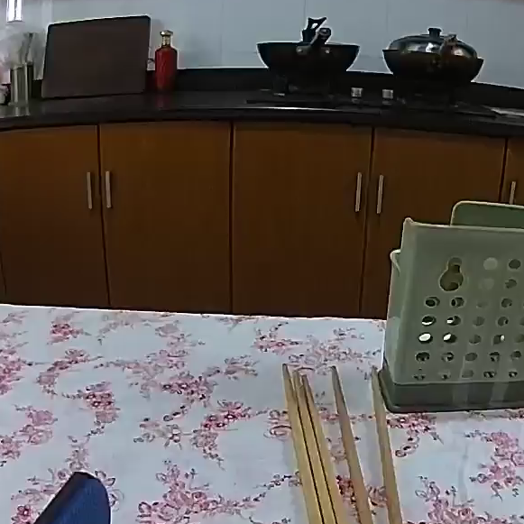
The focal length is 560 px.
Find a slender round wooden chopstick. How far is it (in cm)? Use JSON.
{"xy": [295, 418], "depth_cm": 38.0}
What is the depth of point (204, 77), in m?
1.84
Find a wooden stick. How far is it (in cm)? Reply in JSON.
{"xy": [340, 402], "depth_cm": 40.3}
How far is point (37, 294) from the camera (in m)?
1.56
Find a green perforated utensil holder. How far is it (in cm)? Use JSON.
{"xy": [480, 296], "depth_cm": 36.8}
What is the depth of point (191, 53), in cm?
180.7
